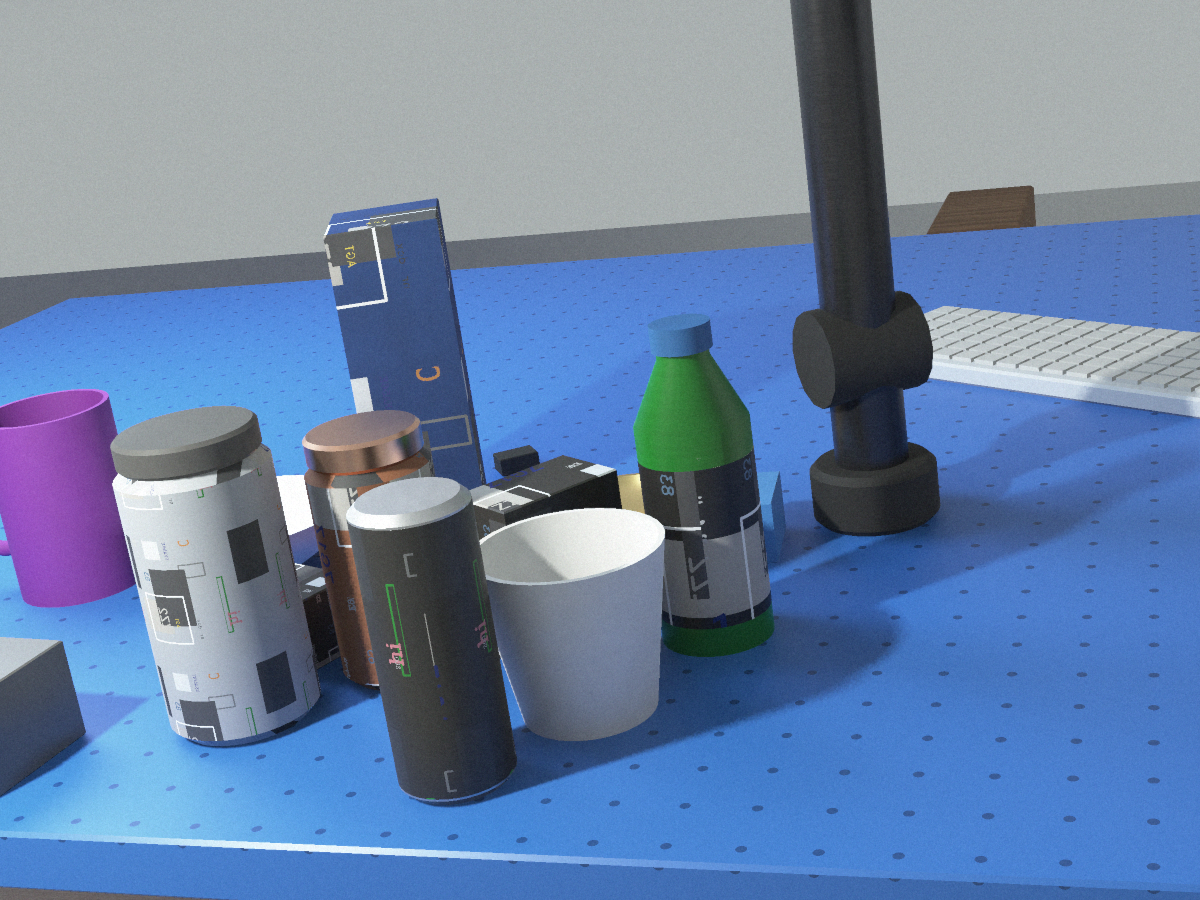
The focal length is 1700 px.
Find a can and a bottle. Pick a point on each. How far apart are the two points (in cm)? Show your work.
Can: at (433, 639), depth: about 70.4 cm
Bottle: at (702, 496), depth: about 81.0 cm
Gap in the image plane: about 13.0 cm
Depth gap = 81.0 - 70.4 = 10.6 cm
Total distance = sqrt(gap in the image plane^2 + depth gap^2) = sqrt(13.0^2 + 10.6^2) = 16.8 cm
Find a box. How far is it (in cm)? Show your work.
Location: (405, 327)
Edges: (347, 361), (462, 341)
Apparent span = sqrt((462 - 347)^2 + (361 - 341)^2) = 117 px
Physical span: about 6.9 cm
Depth = focal length * physical span / apparent span = 1700 * 6.9 / 117 = 100.3 cm
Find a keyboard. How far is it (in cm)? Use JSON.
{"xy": [1068, 359], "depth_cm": 116.5}
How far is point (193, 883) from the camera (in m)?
0.741
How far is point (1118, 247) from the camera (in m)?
1.523
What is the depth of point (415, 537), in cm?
69.1
